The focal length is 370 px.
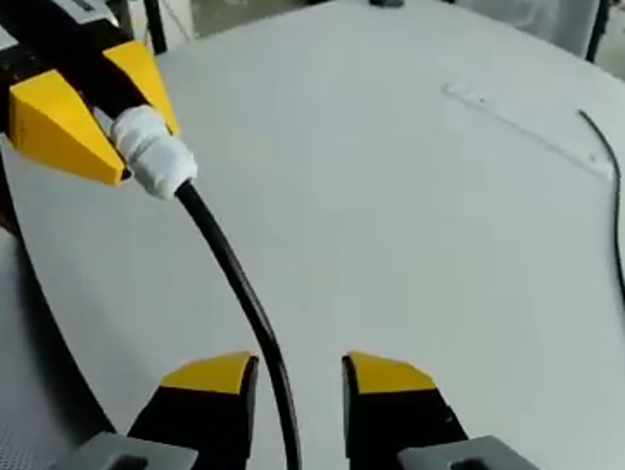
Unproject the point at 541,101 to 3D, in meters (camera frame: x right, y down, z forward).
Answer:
(0.413, -0.218, 0.525)

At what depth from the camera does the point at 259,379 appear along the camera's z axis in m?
0.235

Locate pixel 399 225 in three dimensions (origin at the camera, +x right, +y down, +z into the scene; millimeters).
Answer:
(80, -7, 331)

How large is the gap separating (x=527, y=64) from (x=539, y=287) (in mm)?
603

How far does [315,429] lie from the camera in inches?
8.46

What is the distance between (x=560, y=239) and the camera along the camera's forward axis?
325 millimetres

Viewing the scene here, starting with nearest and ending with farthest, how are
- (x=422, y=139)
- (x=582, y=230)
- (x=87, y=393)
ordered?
(x=87, y=393) → (x=582, y=230) → (x=422, y=139)

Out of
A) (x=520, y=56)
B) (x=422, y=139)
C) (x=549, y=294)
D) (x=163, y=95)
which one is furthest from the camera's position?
(x=520, y=56)

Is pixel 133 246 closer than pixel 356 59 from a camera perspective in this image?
Yes

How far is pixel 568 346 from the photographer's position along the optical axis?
9.75 inches

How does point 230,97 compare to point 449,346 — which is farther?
point 230,97

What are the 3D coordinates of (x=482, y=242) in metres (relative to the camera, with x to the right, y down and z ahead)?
(0.161, 0.012, 0.321)

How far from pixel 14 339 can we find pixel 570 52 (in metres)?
1.297

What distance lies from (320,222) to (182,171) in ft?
0.753

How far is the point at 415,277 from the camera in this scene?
29.5 centimetres

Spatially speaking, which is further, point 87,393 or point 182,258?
point 182,258

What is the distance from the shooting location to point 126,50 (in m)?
0.118

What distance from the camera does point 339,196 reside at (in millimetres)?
352

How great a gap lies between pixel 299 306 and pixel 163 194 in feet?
0.610

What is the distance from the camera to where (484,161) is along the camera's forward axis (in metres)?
0.401

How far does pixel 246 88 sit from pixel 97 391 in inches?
16.81

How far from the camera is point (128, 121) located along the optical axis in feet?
0.336

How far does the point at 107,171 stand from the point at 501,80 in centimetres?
67.3
